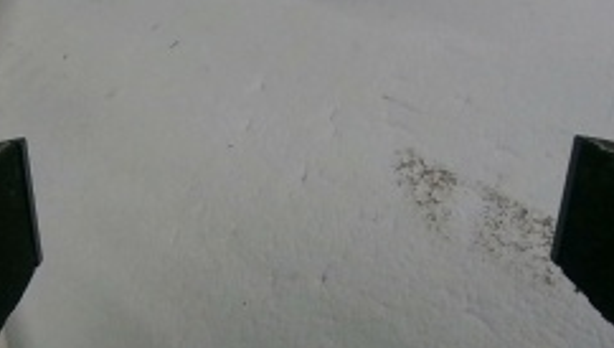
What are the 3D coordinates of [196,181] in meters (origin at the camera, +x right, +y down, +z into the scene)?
(-0.035, 0.002, 0.171)

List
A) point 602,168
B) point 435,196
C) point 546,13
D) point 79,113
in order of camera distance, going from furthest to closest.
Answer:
point 546,13, point 79,113, point 435,196, point 602,168

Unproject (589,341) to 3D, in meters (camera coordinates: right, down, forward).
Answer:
(0.067, 0.040, 0.144)

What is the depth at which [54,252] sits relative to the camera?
0.16 m

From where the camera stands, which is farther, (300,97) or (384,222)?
(300,97)

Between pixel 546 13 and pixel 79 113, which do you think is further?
pixel 546 13

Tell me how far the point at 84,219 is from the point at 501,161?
0.13 m

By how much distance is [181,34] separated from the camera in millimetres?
211

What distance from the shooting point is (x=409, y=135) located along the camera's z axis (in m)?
0.18

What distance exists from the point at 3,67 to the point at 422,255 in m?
0.17

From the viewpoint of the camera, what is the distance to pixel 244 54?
204 millimetres

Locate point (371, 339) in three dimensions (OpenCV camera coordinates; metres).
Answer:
(0.016, 0.041, 0.144)

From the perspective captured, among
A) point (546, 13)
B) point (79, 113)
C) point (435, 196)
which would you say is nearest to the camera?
point (435, 196)

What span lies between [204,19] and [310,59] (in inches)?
1.95

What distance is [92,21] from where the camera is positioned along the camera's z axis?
0.22m

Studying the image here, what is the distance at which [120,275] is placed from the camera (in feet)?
0.50

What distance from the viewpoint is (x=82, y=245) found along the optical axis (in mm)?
159

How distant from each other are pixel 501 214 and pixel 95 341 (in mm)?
117

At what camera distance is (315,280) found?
0.15m

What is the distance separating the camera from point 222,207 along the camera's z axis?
0.17 m

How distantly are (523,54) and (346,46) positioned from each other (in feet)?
0.20

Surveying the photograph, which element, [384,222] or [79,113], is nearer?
[384,222]

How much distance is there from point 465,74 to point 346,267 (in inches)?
3.31
